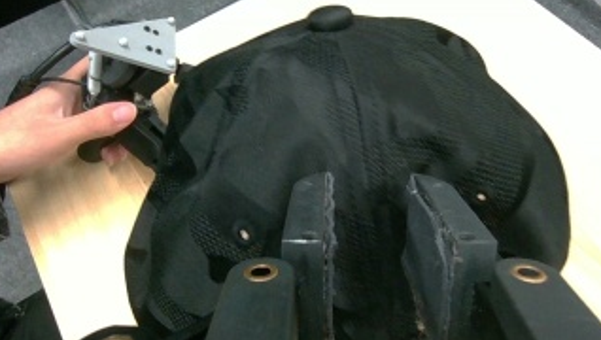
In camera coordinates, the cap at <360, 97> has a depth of 0.117 meters.
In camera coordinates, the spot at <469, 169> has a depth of 0.120 meters.
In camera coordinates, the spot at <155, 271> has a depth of 0.145 meters.
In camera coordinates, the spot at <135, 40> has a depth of 0.319 meters.
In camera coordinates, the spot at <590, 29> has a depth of 1.215 meters.
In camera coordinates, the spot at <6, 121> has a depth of 0.338 meters.
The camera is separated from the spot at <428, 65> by 0.131 meters.
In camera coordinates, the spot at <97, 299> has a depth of 0.375 meters.
